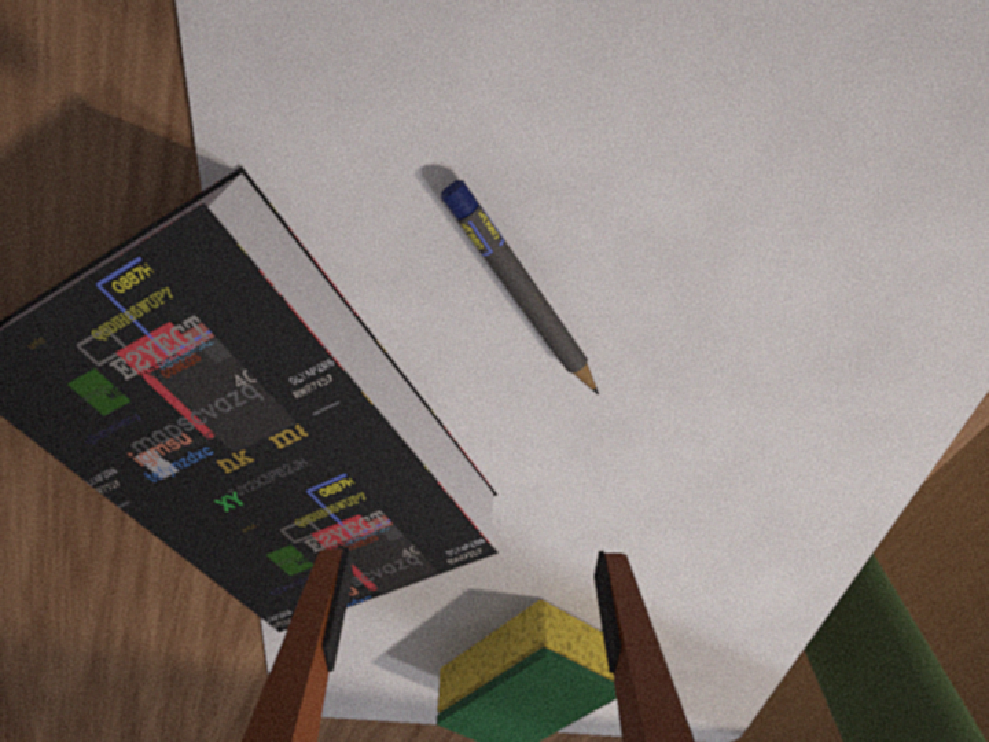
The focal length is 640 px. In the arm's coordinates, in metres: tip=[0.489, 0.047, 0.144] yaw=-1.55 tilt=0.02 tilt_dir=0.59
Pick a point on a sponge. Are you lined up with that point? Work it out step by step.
Sponge: pixel (526, 679)
Where the gripper would land: (483, 291)
Error right in the picture ≈ 0.028 m
Error up in the picture ≈ -0.214 m
Picture right, in the arm's axes = (cos(yaw), sin(yaw)) = (cos(-1.55), sin(-1.55)) = (0.021, -1.000)
Picture up, in the arm's axes = (-sin(yaw), cos(yaw)) = (1.000, 0.021)
Move = error right * picture right + error up * picture up = 0.028 * (0.021, -1.000) + (-0.214) * (1.000, 0.021) = (-0.213, -0.032) m
Target = tip + move = (0.489, 0.047) + (-0.213, -0.032) = (0.276, 0.015) m
Distance to move = sqrt((-0.213)^2 + (-0.032)^2) = 0.215 m
Lined up (within 0.02 m)? 0.215 >= 0.02, so no
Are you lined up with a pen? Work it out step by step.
Pen: pixel (517, 279)
Where the gripper would land: (483, 291)
Error right in the picture ≈ 0.012 m
Error up in the picture ≈ 0.010 m
Picture right, in the arm's axes = (cos(yaw), sin(yaw)) = (cos(-1.55), sin(-1.55)) = (0.021, -1.000)
Picture up, in the arm's axes = (-sin(yaw), cos(yaw)) = (1.000, 0.021)
Move = error right * picture right + error up * picture up = 0.012 * (0.021, -1.000) + 0.010 * (1.000, 0.021) = (0.010, -0.012) m
Target = tip + move = (0.489, 0.047) + (0.010, -0.012) = (0.499, 0.035) m
Distance to move = sqrt(0.010^2 + (-0.012)^2) = 0.016 m
Lined up (within 0.02 m)? 0.016 < 0.02, so yes
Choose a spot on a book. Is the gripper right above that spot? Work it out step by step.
Book: pixel (242, 410)
Where the gripper would land: (483, 291)
Error right in the picture ≈ -0.087 m
Error up in the picture ≈ -0.033 m
Picture right, in the arm's axes = (cos(yaw), sin(yaw)) = (cos(-1.55), sin(-1.55)) = (0.021, -1.000)
Picture up, in the arm's axes = (-sin(yaw), cos(yaw)) = (1.000, 0.021)
Move = error right * picture right + error up * picture up = -0.087 * (0.021, -1.000) + (-0.033) * (1.000, 0.021) = (-0.035, 0.086) m
Target = tip + move = (0.489, 0.047) + (-0.035, 0.086) = (0.454, 0.133) m
Distance to move = sqrt((-0.035)^2 + 0.086^2) = 0.093 m
Lined up (within 0.02 m)? 0.093 >= 0.02, so no
